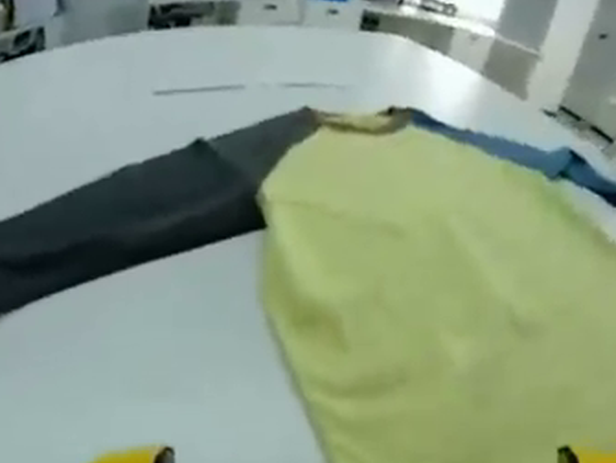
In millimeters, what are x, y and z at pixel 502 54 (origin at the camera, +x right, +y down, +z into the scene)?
(2104, -2112, 3741)

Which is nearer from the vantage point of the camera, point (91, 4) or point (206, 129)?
point (206, 129)

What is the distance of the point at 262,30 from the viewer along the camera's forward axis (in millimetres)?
913

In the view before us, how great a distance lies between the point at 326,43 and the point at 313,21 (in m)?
1.644

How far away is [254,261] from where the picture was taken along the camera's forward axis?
240 mm

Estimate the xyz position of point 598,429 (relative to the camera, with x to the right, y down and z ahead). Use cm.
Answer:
(16.1, 10.7, 15.3)

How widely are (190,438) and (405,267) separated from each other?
6.46 inches

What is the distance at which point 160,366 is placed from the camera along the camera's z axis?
0.572 ft

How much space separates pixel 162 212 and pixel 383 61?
652 millimetres

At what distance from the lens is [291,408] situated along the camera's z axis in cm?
16.4

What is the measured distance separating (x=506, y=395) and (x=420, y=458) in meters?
0.063

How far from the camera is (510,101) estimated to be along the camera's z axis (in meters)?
0.696

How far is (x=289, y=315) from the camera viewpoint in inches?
8.14

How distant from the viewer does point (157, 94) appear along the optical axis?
47.5 centimetres

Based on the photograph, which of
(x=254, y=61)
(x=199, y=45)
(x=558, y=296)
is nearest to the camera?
(x=558, y=296)

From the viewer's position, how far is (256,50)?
71.0 cm

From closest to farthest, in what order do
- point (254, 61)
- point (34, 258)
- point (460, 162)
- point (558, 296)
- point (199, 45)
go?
point (34, 258), point (558, 296), point (460, 162), point (254, 61), point (199, 45)

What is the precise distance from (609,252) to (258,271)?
0.322 m

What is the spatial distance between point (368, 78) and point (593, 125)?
4.869m

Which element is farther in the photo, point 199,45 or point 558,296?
point 199,45

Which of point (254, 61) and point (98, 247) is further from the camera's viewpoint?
point (254, 61)

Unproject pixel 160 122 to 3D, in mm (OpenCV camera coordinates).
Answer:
(-163, -123, 399)

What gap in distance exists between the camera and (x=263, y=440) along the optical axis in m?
0.151
